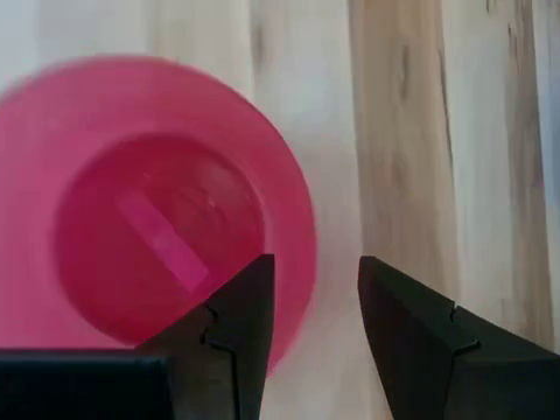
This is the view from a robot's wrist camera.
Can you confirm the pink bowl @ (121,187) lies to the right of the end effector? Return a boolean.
false
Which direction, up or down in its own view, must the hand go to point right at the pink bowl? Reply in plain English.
Shift up, then it points at the pink bowl.
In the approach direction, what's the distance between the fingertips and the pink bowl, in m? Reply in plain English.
Roughly 0.05 m ahead of the tips.
